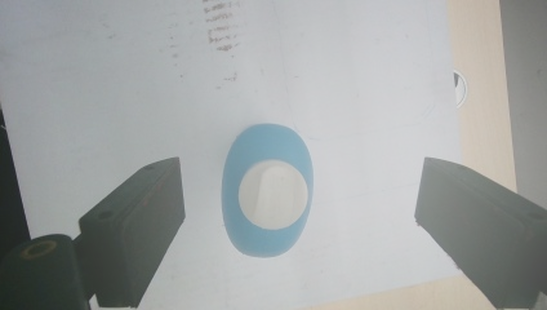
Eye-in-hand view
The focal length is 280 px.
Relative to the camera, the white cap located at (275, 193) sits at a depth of 129 millimeters.
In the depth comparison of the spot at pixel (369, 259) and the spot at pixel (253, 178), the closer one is the spot at pixel (253, 178).
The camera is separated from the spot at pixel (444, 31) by 333 millimeters.
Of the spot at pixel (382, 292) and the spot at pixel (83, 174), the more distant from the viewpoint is the spot at pixel (382, 292).
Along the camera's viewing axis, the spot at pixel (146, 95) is 305 millimeters out.
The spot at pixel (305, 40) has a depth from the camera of 317 millimeters.
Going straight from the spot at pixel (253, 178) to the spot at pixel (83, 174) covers 263 millimeters.
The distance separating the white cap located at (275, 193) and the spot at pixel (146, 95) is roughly 238 millimeters.
